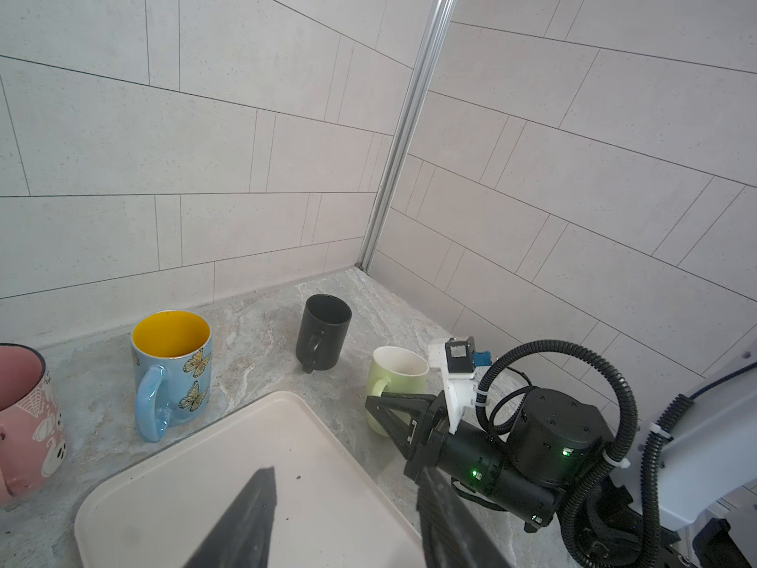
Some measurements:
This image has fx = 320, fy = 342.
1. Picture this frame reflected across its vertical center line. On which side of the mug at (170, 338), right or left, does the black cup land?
left
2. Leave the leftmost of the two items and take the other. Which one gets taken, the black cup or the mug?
the black cup
